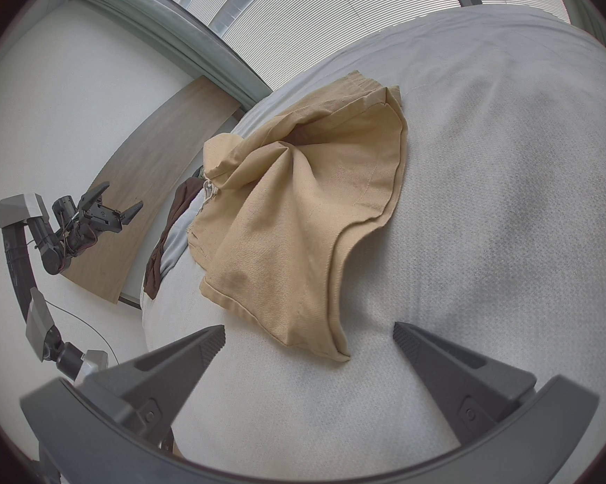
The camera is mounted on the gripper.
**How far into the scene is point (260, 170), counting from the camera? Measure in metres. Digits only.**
0.193

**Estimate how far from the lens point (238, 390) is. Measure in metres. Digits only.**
0.110

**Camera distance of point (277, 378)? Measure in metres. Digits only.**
0.097

